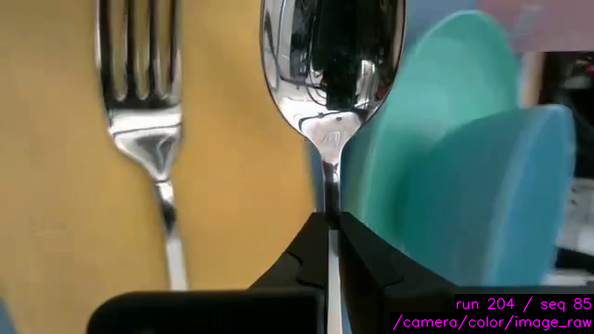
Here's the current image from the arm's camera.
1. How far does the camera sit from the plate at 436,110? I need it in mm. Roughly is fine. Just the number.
259
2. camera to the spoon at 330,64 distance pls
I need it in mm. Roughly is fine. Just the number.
96
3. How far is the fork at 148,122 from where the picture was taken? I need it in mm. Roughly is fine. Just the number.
117
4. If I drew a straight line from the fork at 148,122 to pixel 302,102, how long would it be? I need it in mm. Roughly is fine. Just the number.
62
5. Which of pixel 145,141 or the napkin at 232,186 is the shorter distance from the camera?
pixel 145,141
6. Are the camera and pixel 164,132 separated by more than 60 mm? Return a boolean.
true
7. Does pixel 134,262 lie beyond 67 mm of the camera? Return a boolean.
true
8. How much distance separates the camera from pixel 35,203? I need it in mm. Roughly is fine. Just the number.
98
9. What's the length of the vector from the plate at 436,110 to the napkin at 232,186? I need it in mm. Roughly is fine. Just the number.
198
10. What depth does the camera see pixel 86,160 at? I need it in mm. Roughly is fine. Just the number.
107
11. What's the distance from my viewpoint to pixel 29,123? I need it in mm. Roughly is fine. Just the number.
95
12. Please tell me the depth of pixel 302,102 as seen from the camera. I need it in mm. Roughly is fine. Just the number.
100
